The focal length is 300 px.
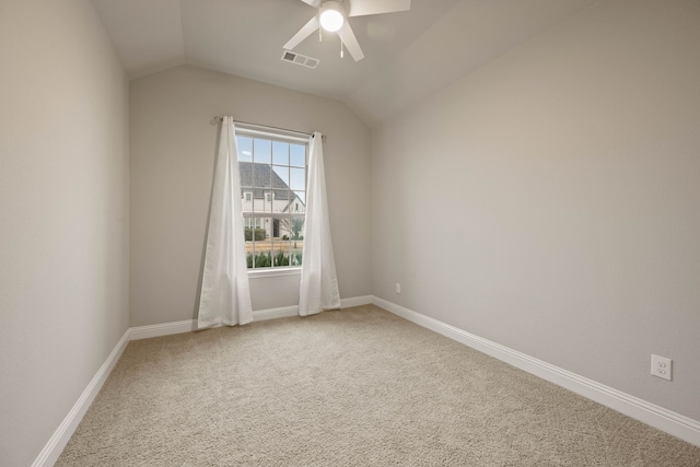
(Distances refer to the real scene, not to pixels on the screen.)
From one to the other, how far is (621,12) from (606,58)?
0.25 metres

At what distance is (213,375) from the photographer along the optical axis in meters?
2.24

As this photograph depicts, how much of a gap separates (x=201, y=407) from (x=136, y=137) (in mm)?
2572

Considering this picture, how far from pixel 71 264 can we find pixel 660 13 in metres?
3.57

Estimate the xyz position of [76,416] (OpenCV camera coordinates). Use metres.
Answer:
(-1.51, 1.00, 1.63)

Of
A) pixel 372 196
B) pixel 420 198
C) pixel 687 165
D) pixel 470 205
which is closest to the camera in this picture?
pixel 687 165

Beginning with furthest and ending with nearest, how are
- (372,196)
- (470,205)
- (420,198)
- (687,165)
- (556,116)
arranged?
(372,196) > (420,198) > (470,205) > (556,116) > (687,165)

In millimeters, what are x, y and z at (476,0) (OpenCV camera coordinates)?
(919, -1695, 2158)

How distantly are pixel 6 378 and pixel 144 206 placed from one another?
2168 millimetres

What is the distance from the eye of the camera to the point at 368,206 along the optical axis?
13.9 feet

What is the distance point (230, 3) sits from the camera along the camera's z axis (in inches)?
88.4

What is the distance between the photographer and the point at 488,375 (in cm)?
223

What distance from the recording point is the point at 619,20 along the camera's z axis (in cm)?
180

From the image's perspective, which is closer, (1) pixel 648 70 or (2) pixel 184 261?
(1) pixel 648 70

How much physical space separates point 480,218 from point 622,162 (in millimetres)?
1045

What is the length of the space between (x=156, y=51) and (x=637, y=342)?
13.8ft

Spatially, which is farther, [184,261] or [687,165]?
[184,261]

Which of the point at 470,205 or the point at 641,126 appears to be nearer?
the point at 641,126

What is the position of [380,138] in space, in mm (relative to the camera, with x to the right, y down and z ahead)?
(412, -1303, 4062)

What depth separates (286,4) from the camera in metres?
2.25

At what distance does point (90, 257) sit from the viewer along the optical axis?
6.33ft

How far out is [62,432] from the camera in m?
1.48

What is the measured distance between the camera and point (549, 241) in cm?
217
